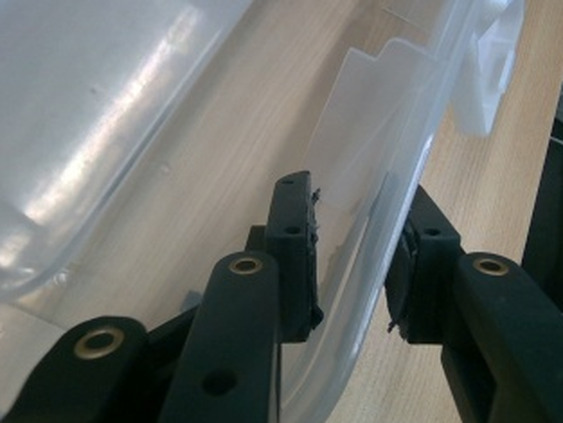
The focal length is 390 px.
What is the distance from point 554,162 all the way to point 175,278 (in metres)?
0.222

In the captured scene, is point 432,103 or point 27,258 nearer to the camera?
point 432,103

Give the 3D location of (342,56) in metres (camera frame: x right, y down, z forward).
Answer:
(0.032, -0.081, 0.203)

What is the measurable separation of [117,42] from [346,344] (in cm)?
18.1

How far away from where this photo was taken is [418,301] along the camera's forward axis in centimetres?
7.7

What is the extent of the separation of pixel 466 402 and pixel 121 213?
5.70 inches

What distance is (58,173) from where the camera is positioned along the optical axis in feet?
0.553

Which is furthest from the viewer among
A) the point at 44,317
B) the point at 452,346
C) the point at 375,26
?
the point at 375,26

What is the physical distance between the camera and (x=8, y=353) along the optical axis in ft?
0.484

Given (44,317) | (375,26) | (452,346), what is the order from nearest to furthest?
(452,346)
(44,317)
(375,26)

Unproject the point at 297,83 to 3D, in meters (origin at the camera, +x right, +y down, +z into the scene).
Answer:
(0.008, -0.064, 0.194)

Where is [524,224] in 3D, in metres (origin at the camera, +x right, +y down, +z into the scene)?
(0.122, 0.006, 0.186)

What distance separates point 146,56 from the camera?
0.189 meters

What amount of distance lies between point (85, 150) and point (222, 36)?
8.5 centimetres

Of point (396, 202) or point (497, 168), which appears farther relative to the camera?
point (497, 168)

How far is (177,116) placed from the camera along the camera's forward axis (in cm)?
18.2

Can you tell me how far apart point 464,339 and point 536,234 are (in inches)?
6.77

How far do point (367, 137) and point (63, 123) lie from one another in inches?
5.60

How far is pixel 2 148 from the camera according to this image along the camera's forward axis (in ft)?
0.556

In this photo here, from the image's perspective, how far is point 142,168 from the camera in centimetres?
17.3

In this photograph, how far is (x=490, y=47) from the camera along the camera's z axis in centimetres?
13.3

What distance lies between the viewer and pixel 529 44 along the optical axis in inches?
8.75

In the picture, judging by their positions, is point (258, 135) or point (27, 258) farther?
point (258, 135)
